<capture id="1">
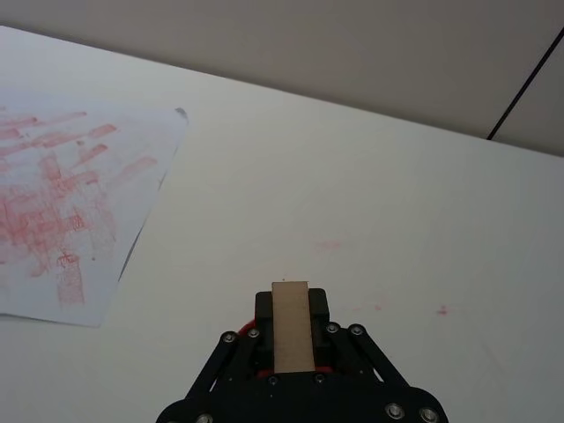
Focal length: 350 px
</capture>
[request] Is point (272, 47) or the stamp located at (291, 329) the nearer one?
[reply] The stamp located at (291, 329)
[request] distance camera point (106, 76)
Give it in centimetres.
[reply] 33.7 centimetres
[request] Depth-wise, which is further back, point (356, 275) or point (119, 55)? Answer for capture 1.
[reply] Point (119, 55)
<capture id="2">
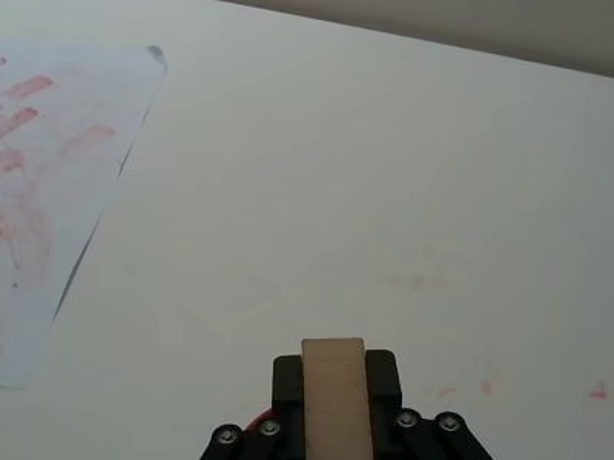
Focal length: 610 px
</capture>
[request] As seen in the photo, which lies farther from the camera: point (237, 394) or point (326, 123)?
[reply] Point (326, 123)
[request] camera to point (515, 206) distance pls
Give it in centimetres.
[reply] 29.5 centimetres
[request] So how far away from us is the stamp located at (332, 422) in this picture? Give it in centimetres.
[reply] 14.9 centimetres
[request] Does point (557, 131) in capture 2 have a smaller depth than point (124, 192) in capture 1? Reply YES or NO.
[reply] NO
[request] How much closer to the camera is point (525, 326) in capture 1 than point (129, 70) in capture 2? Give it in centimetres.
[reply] 8.0 centimetres
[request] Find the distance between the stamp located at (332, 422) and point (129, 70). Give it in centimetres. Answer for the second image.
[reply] 24.7 centimetres
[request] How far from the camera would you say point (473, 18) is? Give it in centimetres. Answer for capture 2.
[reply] 38.8 centimetres
